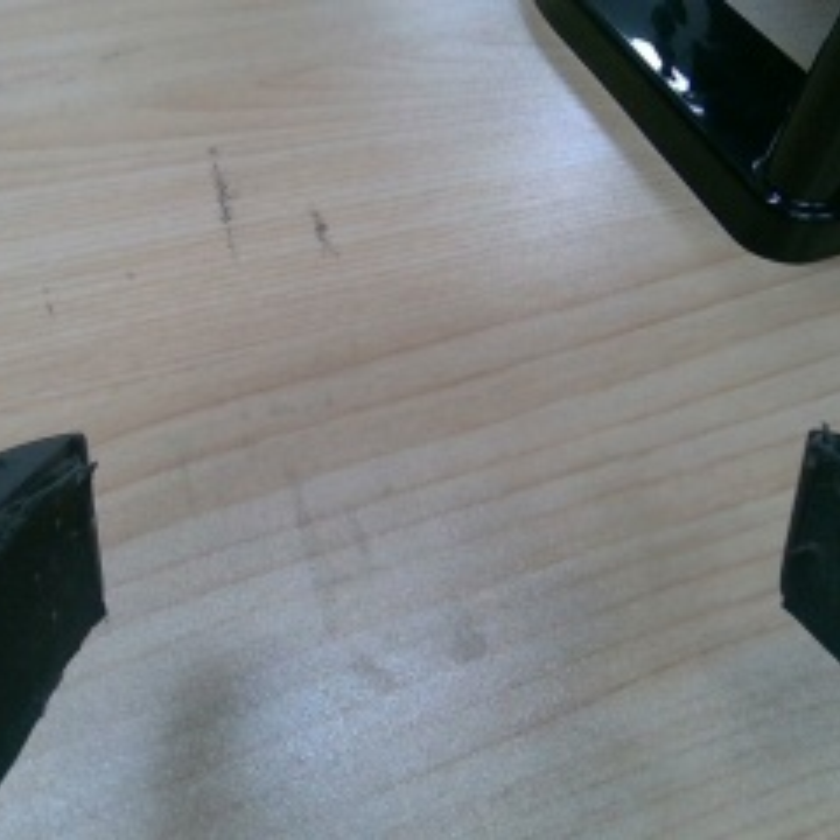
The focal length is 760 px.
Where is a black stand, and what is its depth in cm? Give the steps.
Position in the image: (824, 169)
Endpoints: (819, 50), (819, 257)
Size in the image = 257 - 50 = 207 px
True size: about 4.2 cm
Depth = focal length * true size / size in the image = 760 * 4.2 / 207 = 15.4 cm
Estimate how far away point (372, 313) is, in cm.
16.1
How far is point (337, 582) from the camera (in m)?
0.127
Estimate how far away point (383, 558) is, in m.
0.129
